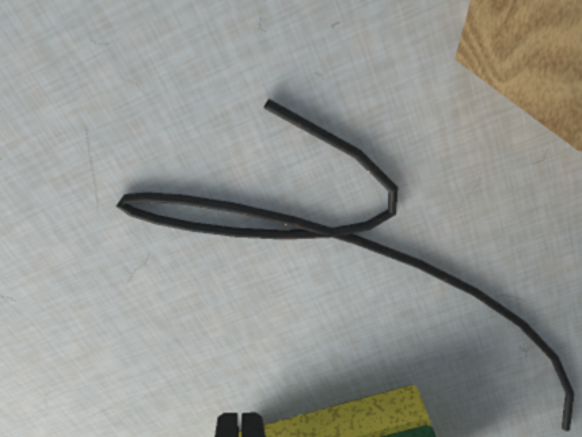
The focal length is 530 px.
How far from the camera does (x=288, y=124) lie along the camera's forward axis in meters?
0.164

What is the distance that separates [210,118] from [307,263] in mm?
65

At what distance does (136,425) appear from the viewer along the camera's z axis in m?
0.231

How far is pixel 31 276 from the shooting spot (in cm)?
18.5

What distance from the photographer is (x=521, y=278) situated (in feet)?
0.676

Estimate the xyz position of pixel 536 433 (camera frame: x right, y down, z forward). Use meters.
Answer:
(0.111, 0.097, 0.256)

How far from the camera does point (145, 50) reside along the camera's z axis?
0.485 ft

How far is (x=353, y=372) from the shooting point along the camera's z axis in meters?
0.225

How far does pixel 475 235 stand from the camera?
0.635 feet

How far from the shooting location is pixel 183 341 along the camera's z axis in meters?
0.208

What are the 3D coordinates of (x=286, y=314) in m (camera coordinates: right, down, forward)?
(-0.002, 0.036, 0.205)

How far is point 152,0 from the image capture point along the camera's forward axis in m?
0.141

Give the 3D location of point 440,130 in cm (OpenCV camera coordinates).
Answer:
(4.7, -2.8, 17.1)

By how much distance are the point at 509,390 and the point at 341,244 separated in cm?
11.0
